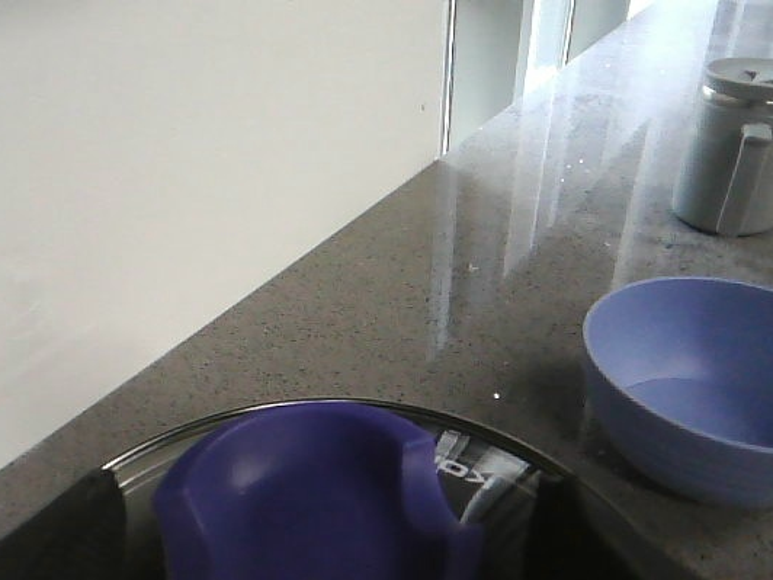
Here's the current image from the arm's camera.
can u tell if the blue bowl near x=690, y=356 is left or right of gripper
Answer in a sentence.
To reach the blue bowl near x=690, y=356, the hand has to go right.

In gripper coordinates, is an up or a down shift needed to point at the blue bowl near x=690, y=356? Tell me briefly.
You'd move down.

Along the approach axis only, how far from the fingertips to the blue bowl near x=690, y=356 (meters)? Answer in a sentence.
To be level with the blue bowl near x=690, y=356, the gripper must still advance 0.301 m.

